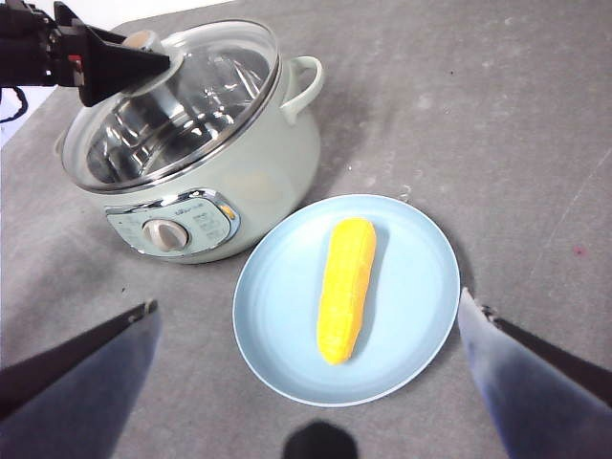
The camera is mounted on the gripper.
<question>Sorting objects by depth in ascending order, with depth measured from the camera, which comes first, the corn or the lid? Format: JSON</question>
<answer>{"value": "the corn"}</answer>
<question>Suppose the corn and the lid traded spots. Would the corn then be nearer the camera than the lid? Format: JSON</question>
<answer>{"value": "no"}</answer>
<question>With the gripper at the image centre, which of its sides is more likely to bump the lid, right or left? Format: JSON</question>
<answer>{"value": "left"}</answer>
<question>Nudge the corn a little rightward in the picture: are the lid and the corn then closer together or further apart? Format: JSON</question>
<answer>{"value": "further apart"}</answer>
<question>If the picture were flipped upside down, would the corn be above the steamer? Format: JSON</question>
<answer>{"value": "yes"}</answer>
